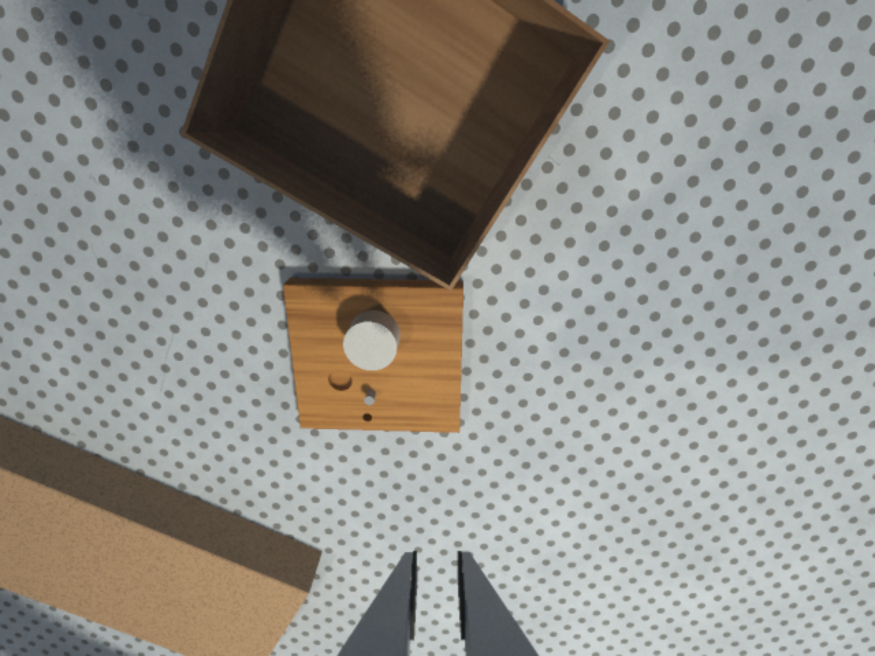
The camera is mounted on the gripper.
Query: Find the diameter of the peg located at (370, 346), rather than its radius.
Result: 0.028 meters
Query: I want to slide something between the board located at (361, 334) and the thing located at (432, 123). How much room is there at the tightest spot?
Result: 0.011 meters
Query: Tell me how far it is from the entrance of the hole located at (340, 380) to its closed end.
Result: 0.004 meters
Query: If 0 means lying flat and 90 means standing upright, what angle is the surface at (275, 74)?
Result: 0 degrees
